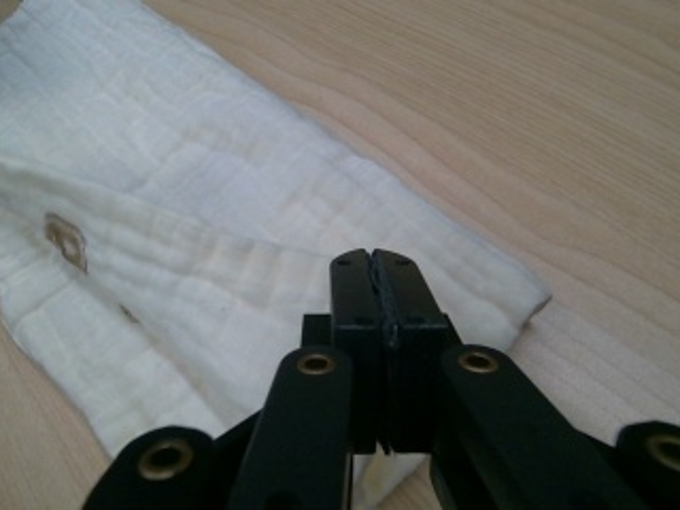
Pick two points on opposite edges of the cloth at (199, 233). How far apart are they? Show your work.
Real size ≈ 13.5 cm
Opposite edges: (80, 406), (288, 105)
Size in pixels = √((288 - 80)² + (406 - 105)²) = 366 px
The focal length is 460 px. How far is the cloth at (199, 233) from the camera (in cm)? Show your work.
Depth = focal length · real size / size in pixels = 460 · 13.5 / 366 = 17.0 cm
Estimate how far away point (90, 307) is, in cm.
16.6
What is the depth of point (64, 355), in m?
0.157
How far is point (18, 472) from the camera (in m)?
0.140
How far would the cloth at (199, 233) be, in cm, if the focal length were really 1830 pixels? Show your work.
Depth = focal length · real size / size in pixels = 1830 · 13.5 / 366 = 67.5 cm
